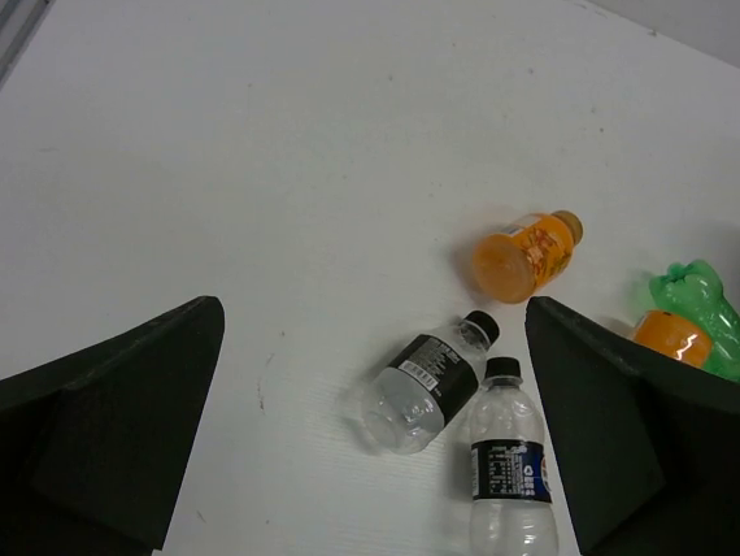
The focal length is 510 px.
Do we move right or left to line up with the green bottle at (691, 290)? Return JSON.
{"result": "right"}
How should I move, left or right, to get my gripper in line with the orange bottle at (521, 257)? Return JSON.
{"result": "right"}
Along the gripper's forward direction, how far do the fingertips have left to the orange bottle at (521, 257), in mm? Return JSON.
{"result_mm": 170}
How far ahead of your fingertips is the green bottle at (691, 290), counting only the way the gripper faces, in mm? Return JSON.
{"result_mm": 188}
